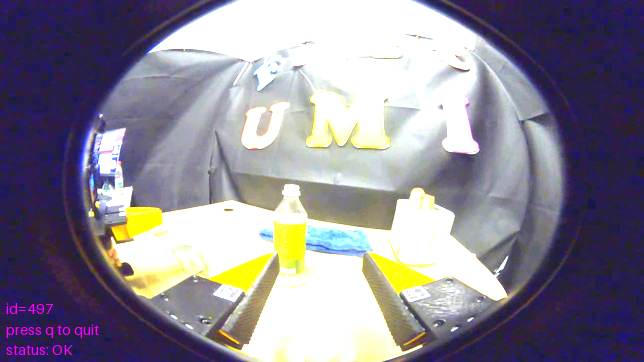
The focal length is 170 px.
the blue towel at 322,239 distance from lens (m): 0.454
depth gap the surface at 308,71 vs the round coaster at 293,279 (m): 0.438
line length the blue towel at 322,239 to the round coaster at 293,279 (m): 0.183
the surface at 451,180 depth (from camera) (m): 0.466
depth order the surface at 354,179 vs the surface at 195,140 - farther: surface at 195,140
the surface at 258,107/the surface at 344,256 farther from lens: surface at 258,107
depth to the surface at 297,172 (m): 0.724
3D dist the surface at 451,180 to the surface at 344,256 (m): 0.489
